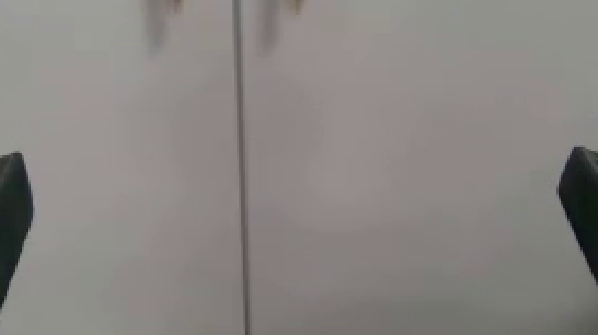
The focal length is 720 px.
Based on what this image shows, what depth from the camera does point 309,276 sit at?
0.714m

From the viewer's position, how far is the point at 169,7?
527 mm

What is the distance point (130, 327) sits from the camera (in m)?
0.753

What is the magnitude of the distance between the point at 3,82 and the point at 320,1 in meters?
0.255

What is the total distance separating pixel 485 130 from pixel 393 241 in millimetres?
144

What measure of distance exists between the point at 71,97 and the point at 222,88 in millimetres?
121

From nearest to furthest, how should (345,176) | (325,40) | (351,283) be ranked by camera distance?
(325,40) < (345,176) < (351,283)

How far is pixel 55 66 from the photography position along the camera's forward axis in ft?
1.808

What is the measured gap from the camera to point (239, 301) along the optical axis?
0.735 meters

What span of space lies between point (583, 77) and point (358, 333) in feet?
1.159

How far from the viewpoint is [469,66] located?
570 mm

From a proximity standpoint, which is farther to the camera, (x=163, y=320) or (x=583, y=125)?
(x=163, y=320)

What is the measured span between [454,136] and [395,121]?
5.3cm

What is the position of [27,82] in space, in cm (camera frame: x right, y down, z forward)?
(-21.4, -6.7, 55.8)

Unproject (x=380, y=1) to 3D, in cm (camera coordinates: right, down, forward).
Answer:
(5.7, -11.9, 53.2)

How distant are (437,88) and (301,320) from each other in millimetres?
305

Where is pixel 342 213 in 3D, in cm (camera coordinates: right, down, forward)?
(3.9, 4.3, 66.3)

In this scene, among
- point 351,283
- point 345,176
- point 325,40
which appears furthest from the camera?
point 351,283

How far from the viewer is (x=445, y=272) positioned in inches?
28.20

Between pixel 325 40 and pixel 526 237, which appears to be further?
pixel 526 237

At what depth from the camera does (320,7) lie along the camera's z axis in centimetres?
53.3

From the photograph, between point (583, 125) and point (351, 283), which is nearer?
point (583, 125)

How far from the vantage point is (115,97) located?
57.2 centimetres
